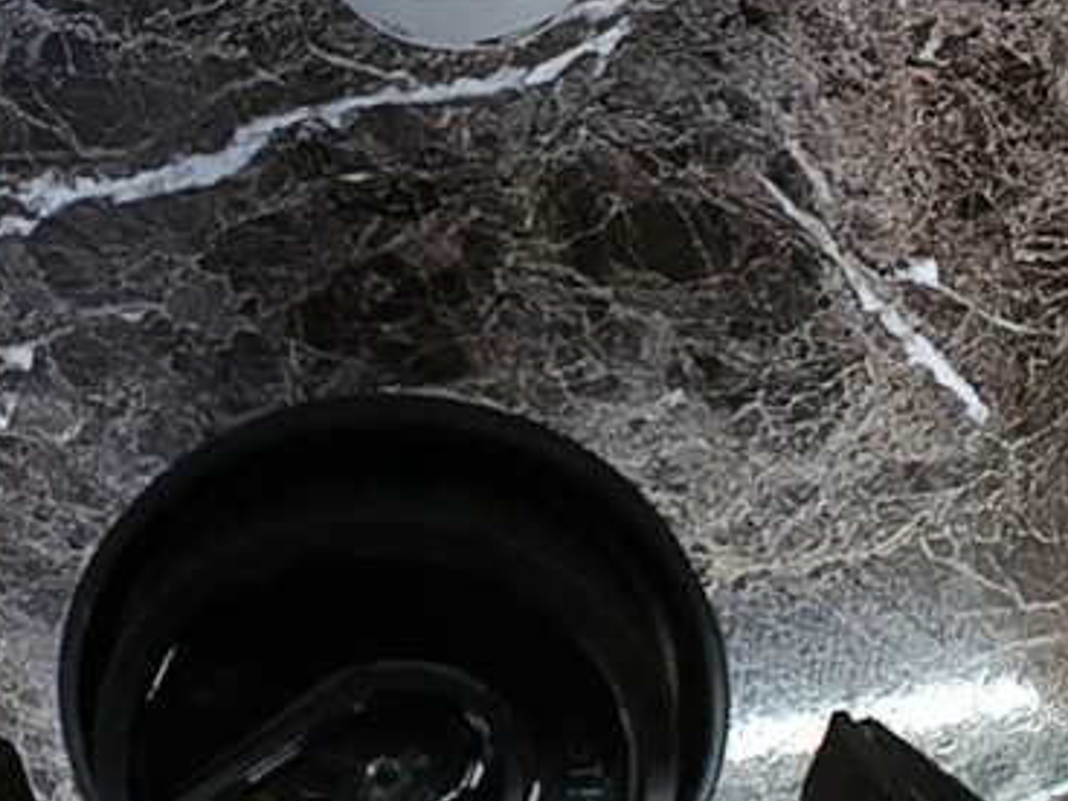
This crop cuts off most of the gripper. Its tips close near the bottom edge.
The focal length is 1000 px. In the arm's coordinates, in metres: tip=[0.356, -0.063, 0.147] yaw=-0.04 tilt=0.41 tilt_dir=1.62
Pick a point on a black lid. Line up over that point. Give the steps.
Black lid: at (396, 689)
Where the gripper would land: (427, 731)
Offset right in the image ≈ -0.003 m
Offset up in the image ≈ 0.006 m
Image right, in the arm's axes = (cos(yaw), sin(yaw)) = (cos(-0.04), sin(-0.04)) = (0.999, -0.040)
Image up, in the arm's axes = (-sin(yaw), cos(yaw)) = (0.040, 0.999)
Move = offset right × image right + offset up × image up = -0.003 × (0.999, -0.040) + 0.006 × (0.040, 0.999) = (-0.003, 0.006) m
Target = tip + move = (0.356, -0.063) + (-0.003, 0.006) = (0.353, -0.057) m
Length of the move = √((-0.003)² + 0.006²) = 0.007 m
Lined up already (within 0.02 m)? 0.007 < 0.02, so yes
